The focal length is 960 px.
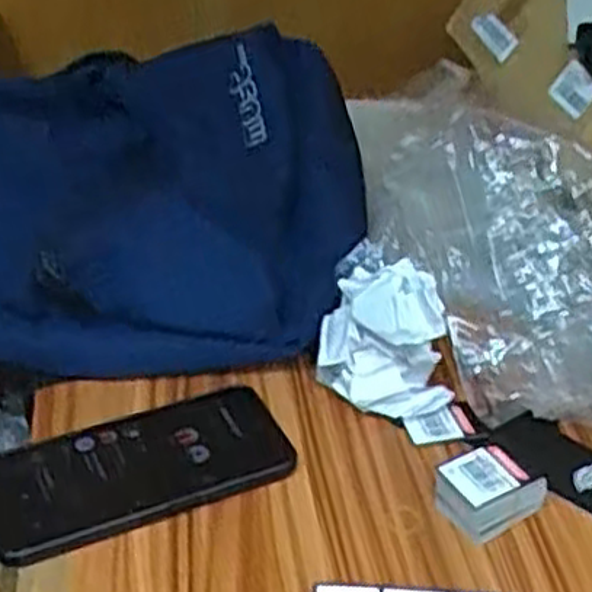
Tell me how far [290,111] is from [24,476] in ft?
1.12

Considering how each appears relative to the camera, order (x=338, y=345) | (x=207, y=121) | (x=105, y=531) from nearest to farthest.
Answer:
(x=105, y=531), (x=338, y=345), (x=207, y=121)

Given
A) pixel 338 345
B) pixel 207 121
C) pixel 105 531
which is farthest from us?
pixel 207 121

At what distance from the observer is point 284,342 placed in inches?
24.75

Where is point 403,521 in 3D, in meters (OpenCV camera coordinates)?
(0.062, 0.129, 0.538)

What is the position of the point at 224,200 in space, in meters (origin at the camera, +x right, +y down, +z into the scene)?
(-0.047, -0.063, 0.660)

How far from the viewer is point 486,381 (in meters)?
0.55

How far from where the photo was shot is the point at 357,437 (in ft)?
1.94

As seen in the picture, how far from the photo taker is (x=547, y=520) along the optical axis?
531 millimetres

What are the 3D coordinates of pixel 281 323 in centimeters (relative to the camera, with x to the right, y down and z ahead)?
(-0.9, 1.8, 62.7)

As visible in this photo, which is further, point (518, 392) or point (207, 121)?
point (207, 121)

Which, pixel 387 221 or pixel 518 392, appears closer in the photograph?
pixel 518 392

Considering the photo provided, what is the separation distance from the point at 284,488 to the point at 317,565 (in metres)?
0.06

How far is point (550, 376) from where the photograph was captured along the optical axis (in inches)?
20.92

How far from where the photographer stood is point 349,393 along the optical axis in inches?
23.07

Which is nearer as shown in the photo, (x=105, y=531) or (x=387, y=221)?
(x=105, y=531)

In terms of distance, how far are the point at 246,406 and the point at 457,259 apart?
0.17 metres

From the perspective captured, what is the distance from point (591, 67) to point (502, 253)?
0.561 feet

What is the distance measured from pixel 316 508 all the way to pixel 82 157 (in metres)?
0.41

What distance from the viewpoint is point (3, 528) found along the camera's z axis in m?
0.50

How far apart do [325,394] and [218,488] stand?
115mm

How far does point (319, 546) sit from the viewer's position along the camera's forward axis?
52.0 centimetres

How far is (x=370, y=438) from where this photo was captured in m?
0.59
